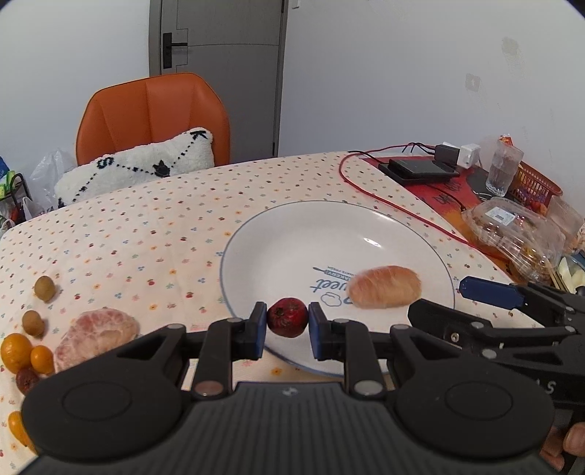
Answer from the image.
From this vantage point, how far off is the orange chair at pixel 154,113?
Estimated at 70.5 cm.
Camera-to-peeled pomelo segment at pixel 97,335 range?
It's roughly 17.5 cm from the lens.
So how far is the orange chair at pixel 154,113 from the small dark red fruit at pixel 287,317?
They're about 83.3 cm apart.
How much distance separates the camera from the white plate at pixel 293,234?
29.1 cm.
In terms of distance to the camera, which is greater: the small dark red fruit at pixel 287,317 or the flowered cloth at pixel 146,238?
My answer is the flowered cloth.
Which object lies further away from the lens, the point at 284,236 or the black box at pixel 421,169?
The more distant is the black box at pixel 421,169.
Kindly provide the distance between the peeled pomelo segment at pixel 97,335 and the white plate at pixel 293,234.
21.8 cm or so.
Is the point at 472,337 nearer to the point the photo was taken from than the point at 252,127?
Yes.
